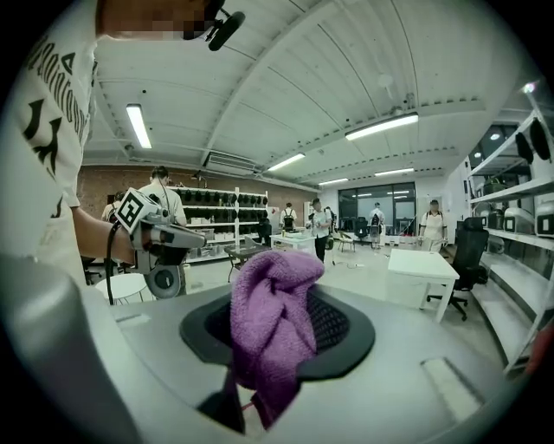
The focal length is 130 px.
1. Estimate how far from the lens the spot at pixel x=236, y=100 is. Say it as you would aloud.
four feet
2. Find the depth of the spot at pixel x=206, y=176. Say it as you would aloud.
eleven feet
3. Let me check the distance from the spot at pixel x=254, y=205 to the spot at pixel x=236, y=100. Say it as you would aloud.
nine feet
